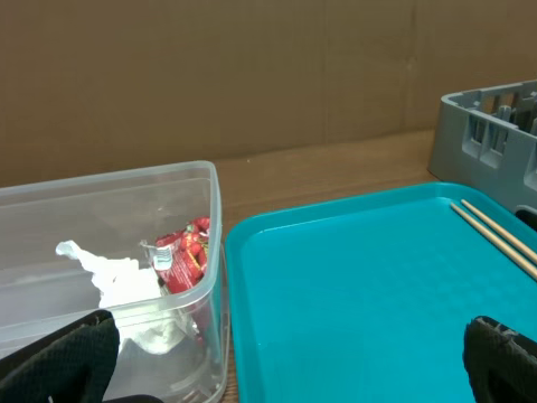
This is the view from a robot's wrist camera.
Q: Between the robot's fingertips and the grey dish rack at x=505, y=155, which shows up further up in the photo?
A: the grey dish rack at x=505, y=155
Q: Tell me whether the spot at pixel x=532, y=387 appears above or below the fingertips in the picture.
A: below
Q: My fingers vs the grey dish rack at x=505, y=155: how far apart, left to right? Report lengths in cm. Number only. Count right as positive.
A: 22.5
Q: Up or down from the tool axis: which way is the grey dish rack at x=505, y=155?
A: down
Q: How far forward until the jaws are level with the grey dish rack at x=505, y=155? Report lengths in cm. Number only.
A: 29.7
